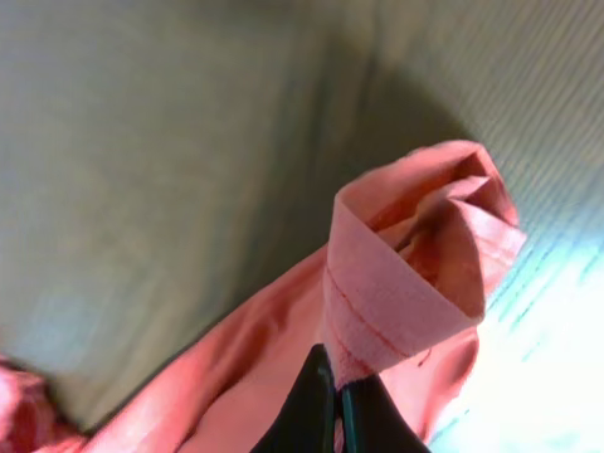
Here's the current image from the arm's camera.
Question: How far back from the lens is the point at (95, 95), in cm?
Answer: 26.9 cm

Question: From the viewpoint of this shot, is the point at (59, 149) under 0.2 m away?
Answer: no

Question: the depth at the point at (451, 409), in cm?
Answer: 25.5 cm

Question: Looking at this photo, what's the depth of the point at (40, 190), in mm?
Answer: 301 mm

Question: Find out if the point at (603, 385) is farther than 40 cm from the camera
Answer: no

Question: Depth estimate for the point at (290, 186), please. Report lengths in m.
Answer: 0.248 m

